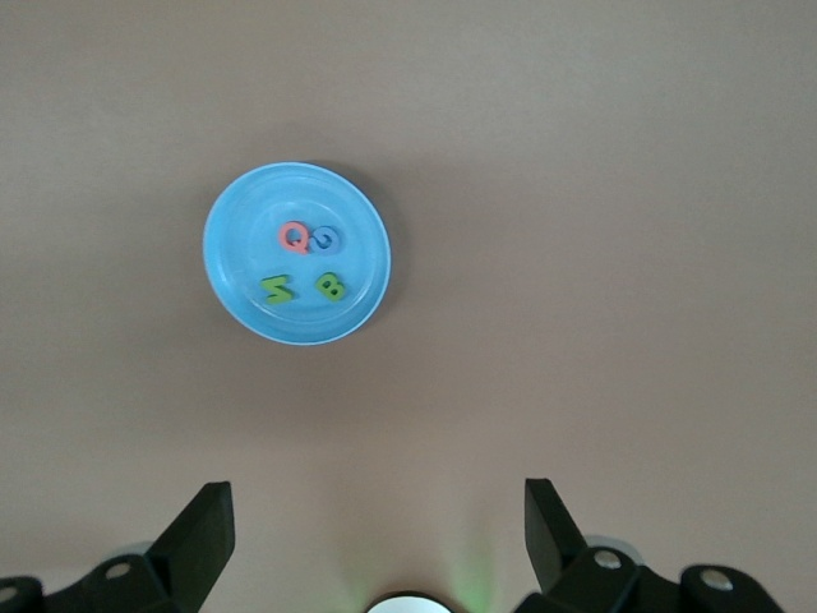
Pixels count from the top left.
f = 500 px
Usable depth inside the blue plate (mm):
21
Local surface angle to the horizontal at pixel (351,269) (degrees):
2
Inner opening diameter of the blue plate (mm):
187
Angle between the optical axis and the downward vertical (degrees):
20
